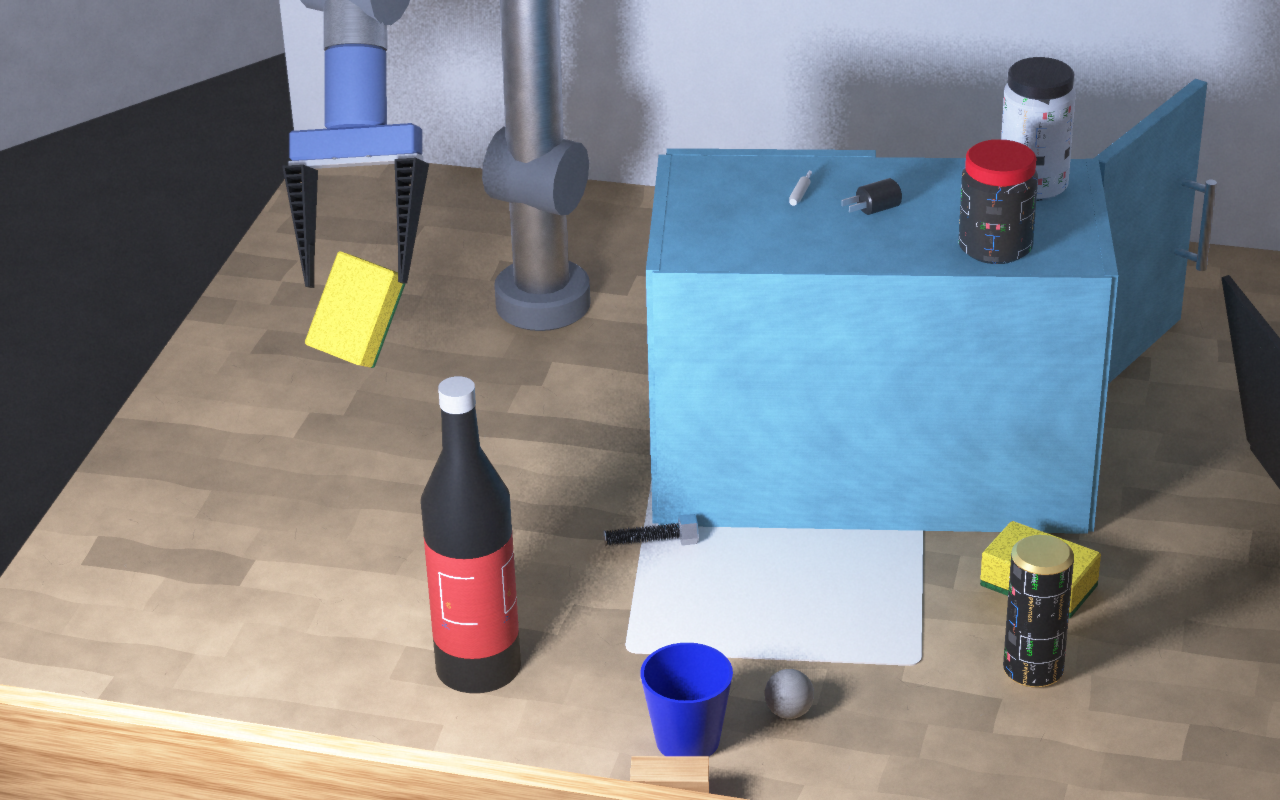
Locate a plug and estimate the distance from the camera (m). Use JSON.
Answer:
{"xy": [800, 189], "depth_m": 2.394}

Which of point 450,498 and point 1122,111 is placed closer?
point 450,498

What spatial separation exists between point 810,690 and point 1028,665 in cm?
19.3

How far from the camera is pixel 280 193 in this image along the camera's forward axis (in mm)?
3001

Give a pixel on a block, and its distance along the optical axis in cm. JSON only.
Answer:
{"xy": [672, 771], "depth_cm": 212.3}

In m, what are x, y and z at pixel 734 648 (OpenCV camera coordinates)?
(0.084, 0.222, 2.311)

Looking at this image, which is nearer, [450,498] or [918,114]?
[450,498]

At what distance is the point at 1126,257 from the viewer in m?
2.558

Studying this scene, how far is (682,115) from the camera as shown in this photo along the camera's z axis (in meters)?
2.932

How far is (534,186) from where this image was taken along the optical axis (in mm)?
2652

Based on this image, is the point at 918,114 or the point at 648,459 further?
the point at 918,114

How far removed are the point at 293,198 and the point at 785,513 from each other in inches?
21.69

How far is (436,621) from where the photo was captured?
2246 mm

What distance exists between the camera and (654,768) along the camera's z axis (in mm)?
2126

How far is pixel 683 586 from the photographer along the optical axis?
7.825ft

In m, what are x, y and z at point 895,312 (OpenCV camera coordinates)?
(0.228, -0.078, 2.308)

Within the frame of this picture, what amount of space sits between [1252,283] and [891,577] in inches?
25.82

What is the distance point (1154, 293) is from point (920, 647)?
0.549 m

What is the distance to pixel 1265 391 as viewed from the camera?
241.2 cm
